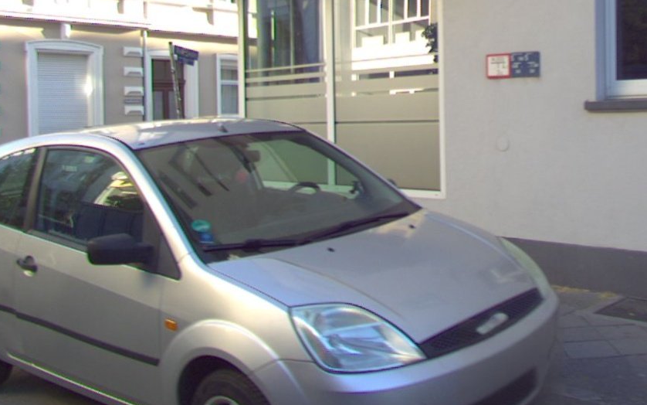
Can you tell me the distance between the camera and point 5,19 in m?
20.7

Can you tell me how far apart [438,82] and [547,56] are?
50.0 inches

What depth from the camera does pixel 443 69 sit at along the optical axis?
6.76 metres

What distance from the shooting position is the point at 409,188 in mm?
4308

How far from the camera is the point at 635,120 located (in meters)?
5.42

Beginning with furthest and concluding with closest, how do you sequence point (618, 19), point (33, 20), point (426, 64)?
point (33, 20) > point (426, 64) > point (618, 19)

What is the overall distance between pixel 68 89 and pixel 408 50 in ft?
54.7

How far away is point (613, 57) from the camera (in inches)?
225

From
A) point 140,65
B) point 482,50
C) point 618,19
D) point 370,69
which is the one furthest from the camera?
point 140,65

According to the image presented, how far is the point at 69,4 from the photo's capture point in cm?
2168

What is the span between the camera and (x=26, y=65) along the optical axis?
830 inches

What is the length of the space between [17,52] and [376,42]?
15.8 metres

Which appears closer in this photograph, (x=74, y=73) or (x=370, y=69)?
(x=370, y=69)

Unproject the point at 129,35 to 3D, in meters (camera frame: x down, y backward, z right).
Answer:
(-4.69, -22.88, -5.41)

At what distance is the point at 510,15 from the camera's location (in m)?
6.15

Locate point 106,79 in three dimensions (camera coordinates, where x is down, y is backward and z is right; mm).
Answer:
(-3386, -22579, -5882)

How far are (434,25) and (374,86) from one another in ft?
3.01

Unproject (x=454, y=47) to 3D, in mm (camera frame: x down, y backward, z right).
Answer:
(-1324, -6632, 1162)

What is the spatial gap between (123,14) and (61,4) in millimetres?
1773

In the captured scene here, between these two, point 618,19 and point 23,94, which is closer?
point 618,19

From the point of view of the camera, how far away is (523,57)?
240 inches

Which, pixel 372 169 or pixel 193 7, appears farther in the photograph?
pixel 193 7

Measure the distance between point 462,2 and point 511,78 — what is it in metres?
0.84
